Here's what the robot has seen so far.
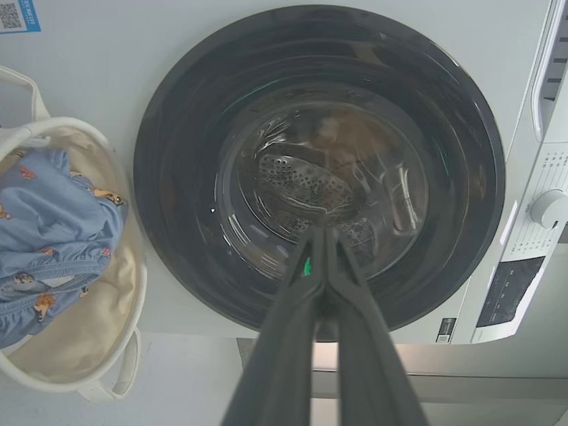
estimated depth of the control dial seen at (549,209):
0.412 m.
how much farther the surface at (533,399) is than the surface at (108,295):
0.947 m.
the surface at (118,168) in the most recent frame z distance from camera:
0.494 m.
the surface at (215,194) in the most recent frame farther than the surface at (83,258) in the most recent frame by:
0.070 m.
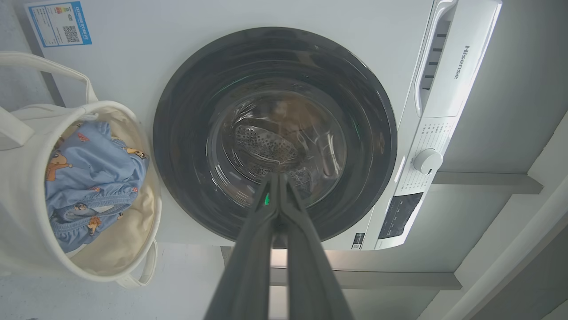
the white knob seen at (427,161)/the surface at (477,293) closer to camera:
The white knob seen at (427,161).
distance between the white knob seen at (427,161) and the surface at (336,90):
0.250 m.
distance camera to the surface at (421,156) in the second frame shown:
0.464 m.
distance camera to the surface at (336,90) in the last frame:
0.408 m.
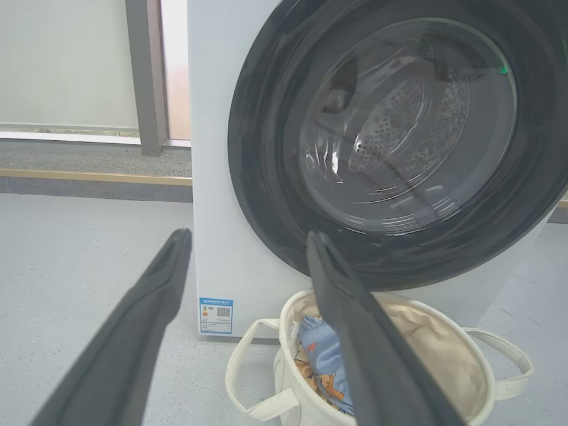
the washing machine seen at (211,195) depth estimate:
0.470 m.
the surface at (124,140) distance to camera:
1.380 m.
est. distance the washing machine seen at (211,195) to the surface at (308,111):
0.200 m.
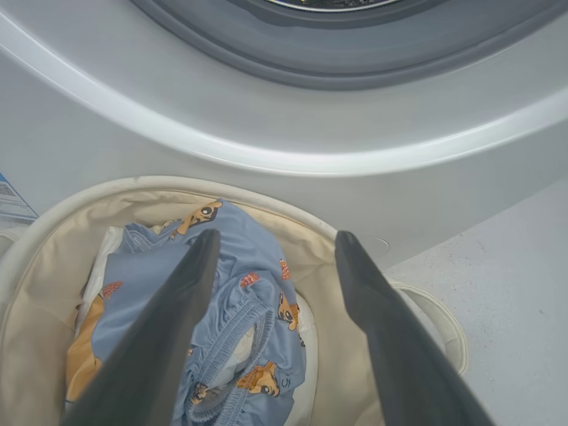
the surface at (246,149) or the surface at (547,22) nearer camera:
The surface at (547,22).
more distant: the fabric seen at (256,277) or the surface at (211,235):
The fabric seen at (256,277).
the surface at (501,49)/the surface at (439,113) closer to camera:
The surface at (501,49).
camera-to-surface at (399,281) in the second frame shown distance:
1.644 m.
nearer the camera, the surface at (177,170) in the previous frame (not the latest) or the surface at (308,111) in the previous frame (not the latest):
The surface at (308,111) in the previous frame (not the latest).
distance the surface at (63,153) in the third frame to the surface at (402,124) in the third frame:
1.455 m.
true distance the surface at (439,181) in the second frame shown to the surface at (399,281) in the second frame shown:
0.890 m.
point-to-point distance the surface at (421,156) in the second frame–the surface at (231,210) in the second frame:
0.450 m.
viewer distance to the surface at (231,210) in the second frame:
0.543 m.
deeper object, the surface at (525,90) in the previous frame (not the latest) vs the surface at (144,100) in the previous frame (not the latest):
The surface at (144,100) in the previous frame (not the latest).
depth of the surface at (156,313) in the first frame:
0.686 m.
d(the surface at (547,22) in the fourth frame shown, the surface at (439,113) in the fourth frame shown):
0.085 m.
